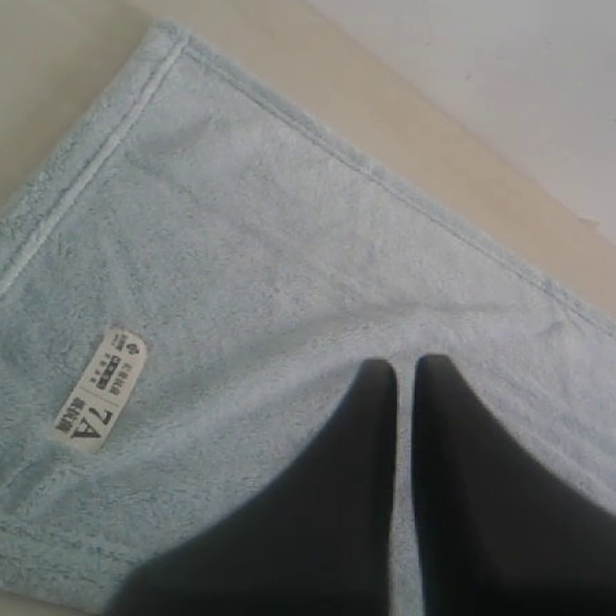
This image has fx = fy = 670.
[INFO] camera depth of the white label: 280 millimetres
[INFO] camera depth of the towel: 397 millimetres
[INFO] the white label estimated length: 57 millimetres
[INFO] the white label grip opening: 21 millimetres
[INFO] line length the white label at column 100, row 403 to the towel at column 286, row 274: 138 millimetres
